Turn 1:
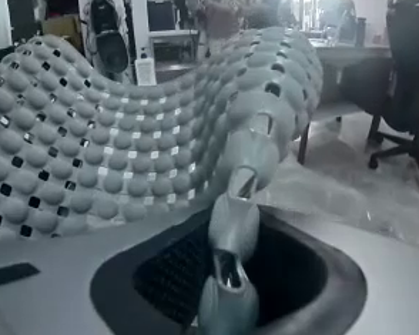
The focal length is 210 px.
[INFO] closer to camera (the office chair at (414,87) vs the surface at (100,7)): the office chair at (414,87)
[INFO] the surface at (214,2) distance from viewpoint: 1.62 m
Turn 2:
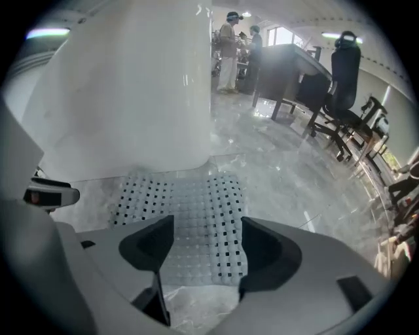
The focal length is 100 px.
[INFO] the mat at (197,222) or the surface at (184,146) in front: the mat at (197,222)
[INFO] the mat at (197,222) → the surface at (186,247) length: 0.08 m
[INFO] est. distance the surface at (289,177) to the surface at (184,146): 0.47 m
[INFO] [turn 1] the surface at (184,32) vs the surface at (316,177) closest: the surface at (316,177)
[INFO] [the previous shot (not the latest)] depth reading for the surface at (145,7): 2.42 m
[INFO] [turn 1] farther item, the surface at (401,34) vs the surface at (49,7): the surface at (49,7)
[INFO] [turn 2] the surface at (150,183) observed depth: 0.34 m
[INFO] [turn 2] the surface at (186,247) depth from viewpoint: 0.22 m
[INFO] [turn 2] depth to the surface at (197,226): 0.26 m
